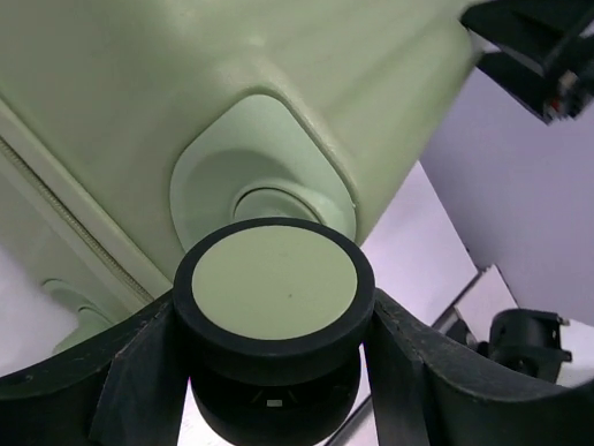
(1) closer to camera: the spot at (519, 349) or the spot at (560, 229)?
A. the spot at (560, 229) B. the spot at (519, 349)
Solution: B
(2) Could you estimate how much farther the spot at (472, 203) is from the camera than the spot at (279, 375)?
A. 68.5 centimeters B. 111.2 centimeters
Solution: A
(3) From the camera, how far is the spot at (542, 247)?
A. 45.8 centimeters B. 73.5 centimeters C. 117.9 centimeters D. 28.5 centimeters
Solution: B
